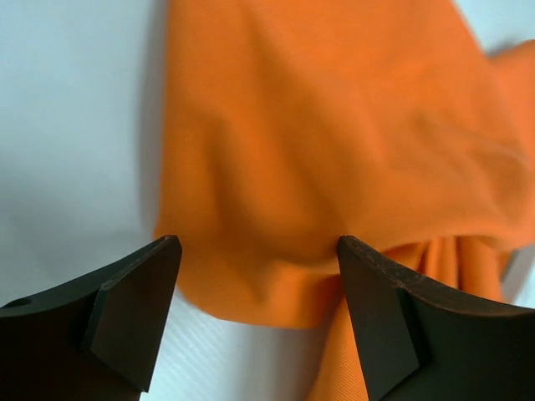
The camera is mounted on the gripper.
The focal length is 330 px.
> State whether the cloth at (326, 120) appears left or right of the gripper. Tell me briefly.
Right.
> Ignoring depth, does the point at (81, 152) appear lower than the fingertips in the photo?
No.
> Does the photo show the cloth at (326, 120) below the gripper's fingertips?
No.
